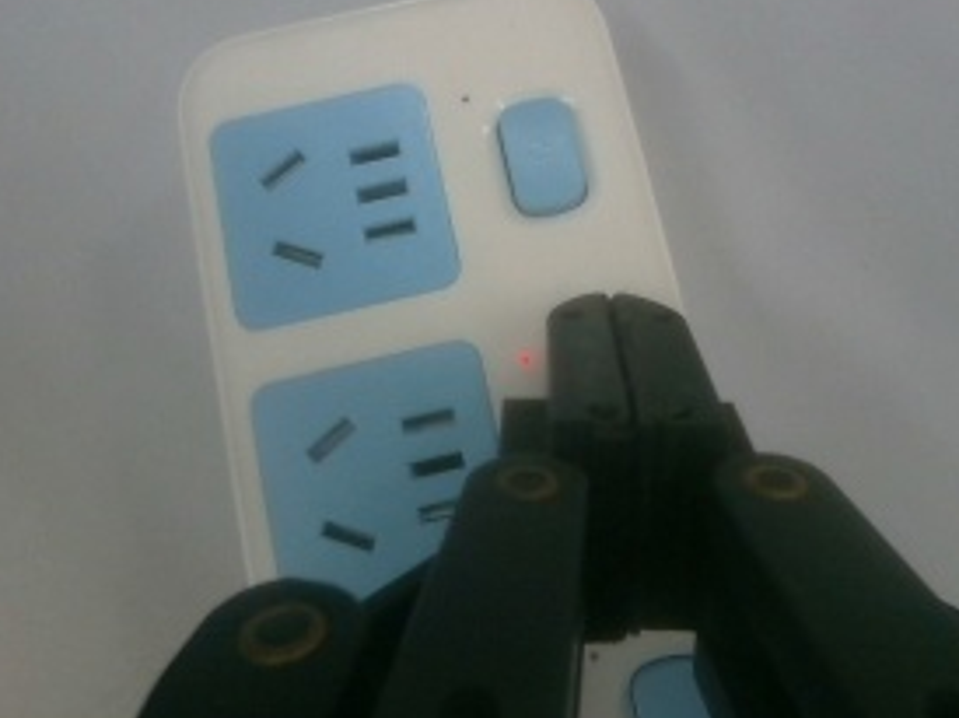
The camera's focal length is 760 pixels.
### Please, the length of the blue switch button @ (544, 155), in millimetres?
18 mm.

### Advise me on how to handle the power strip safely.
Hold it by its outer casing and keep metal objects out of the slots.

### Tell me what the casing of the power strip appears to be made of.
It appears to be made of hard plastic.

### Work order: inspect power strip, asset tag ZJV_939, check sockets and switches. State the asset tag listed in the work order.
The asset tag is ZJV_939.

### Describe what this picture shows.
A dark gripper with closed jaws hovers over a white power strip with blue socket panels and blue buttons, lying on a pale surface.

